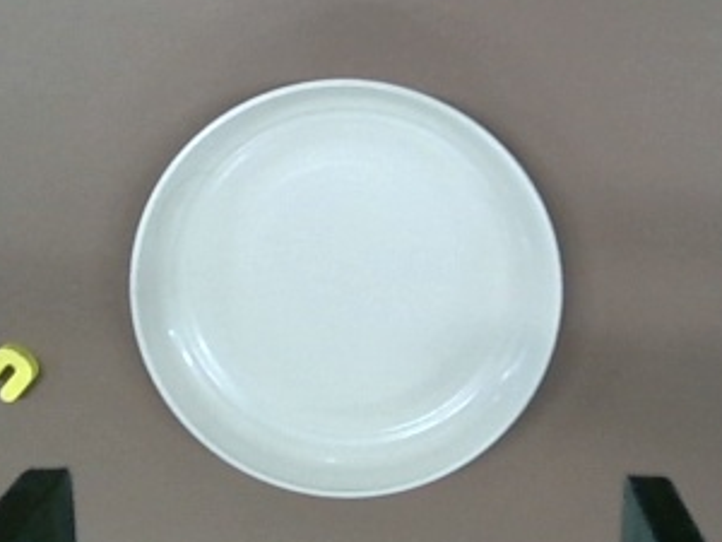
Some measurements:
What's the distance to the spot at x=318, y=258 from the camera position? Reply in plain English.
That's 452 mm.
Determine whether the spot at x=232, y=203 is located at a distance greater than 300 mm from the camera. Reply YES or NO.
YES.
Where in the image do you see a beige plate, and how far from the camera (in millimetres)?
x=345, y=287, 455 mm
